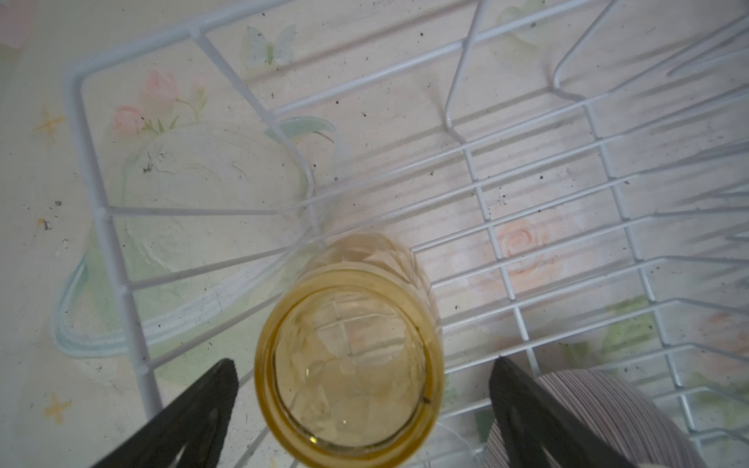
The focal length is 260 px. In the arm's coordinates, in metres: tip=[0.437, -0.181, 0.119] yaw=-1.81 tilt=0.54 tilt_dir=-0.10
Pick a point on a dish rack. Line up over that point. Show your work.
Dish rack: pixel (656, 229)
Spot straight below the gripper: (362, 377)
Offset right in the image ~ 0.200 m
Offset up in the image ~ 0.053 m
Image right, in the arm's axes = (cos(yaw), sin(yaw)) = (cos(-1.81), sin(-1.81)) = (-0.237, -0.972)
Image up, in the arm's axes = (-sin(yaw), cos(yaw)) = (0.972, -0.237)
Move = offset right * image right + offset up * image up = 0.200 * (-0.237, -0.972) + 0.053 * (0.972, -0.237) = (0.004, -0.207) m
Goal = tip + move = (0.437, -0.181) + (0.004, -0.207) = (0.441, -0.388) m
Length of the move = sqrt(0.004**2 + (-0.207)**2) = 0.207 m
Lined up already (within 0.02 m)? 0.207 >= 0.02, so no
